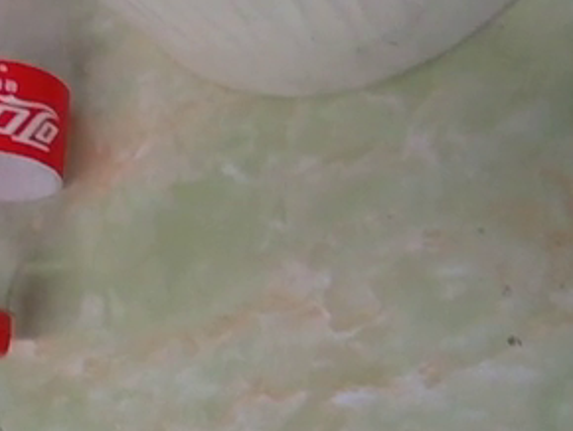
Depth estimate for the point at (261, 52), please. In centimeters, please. The camera is 29.2 centimeters from the point at (261, 52).
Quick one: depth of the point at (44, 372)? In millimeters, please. Somewhere near 338 millimeters.
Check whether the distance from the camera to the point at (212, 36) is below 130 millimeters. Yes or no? No
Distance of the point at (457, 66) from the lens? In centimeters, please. I'd estimate 31.3 centimeters.
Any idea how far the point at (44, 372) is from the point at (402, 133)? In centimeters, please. 18.8 centimeters or so.
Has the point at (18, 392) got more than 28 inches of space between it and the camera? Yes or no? No
